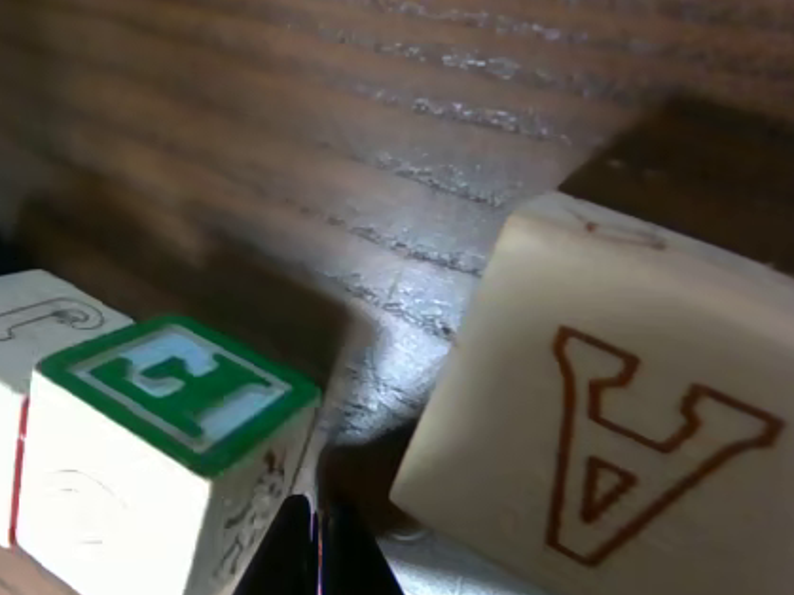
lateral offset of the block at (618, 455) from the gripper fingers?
Right by 2.4 centimeters

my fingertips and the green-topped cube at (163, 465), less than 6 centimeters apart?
Yes

